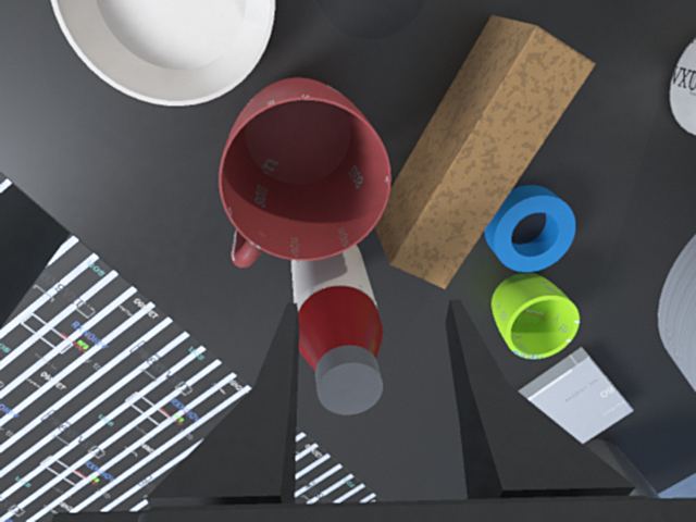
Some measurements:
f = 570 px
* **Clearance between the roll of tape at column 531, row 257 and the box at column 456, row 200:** 3.1 centimeters
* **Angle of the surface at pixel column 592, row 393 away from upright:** 90 degrees
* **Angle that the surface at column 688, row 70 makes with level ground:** 90 degrees
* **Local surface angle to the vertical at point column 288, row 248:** 1 degree
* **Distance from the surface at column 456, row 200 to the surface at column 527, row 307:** 14.8 centimeters
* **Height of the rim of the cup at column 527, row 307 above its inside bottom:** 3.2 centimeters
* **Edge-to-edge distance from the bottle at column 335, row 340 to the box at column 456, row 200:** 1.6 centimeters
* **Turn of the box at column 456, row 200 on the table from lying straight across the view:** 62 degrees
